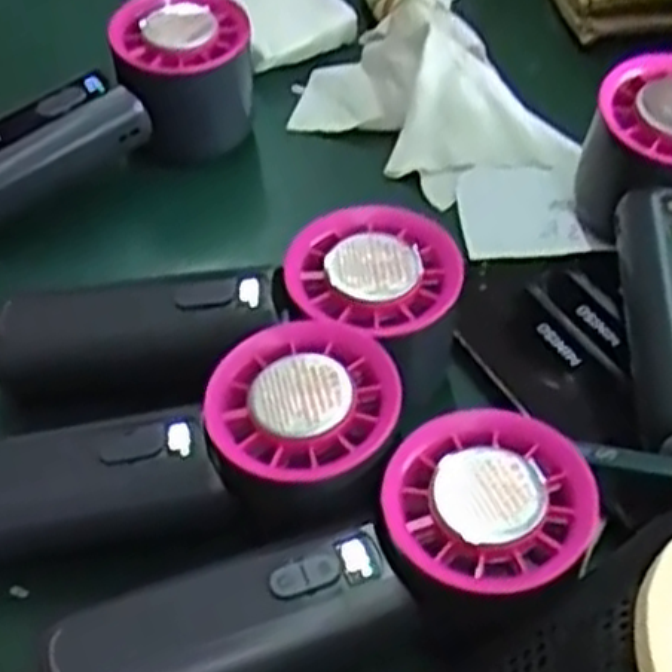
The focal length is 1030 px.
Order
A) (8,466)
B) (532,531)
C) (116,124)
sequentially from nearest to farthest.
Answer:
(532,531) → (8,466) → (116,124)

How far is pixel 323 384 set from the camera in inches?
12.09

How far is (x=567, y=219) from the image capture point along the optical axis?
0.435 metres

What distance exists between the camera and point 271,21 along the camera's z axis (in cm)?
50.6

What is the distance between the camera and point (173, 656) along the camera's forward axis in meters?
0.274

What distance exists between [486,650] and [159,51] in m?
0.267

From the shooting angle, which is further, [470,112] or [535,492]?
[470,112]

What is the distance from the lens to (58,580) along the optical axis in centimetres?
31.9

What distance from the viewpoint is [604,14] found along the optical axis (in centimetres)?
51.2

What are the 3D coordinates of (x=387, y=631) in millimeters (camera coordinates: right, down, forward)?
(14, 82, 287)

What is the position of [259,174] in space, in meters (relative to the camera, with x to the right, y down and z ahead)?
(-0.035, -0.073, 0.469)

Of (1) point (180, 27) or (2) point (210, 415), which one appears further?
(1) point (180, 27)

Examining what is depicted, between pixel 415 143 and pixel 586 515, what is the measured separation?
0.723ft

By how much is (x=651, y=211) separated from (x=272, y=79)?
19.4 centimetres

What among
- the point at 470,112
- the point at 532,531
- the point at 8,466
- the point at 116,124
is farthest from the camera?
the point at 470,112

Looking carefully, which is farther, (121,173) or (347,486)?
(121,173)

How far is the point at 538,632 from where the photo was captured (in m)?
0.272

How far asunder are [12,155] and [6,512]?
0.161 metres

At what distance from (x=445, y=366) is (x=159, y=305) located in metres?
0.103

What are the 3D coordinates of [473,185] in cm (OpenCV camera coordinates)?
(5.8, -6.4, 44.7)

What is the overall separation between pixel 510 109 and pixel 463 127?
2.4cm

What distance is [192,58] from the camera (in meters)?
0.418

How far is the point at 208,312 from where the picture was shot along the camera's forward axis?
0.349 m
